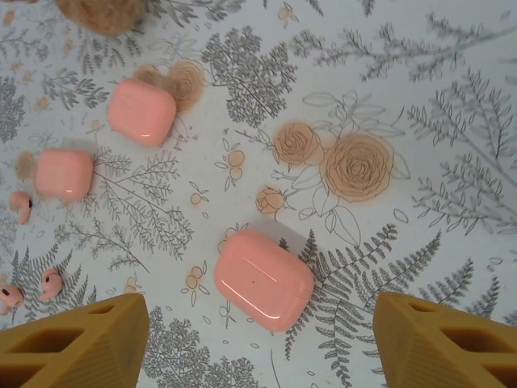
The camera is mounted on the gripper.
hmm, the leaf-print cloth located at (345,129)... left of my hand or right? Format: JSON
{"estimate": "right"}
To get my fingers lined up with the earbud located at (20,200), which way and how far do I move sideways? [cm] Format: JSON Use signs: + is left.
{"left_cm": 23.5}
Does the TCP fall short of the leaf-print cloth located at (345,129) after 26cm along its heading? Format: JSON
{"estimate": false}
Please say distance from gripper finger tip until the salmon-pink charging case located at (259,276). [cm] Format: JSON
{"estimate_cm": 8.6}
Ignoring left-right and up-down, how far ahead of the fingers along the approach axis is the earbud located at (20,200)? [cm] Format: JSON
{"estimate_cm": 20.5}
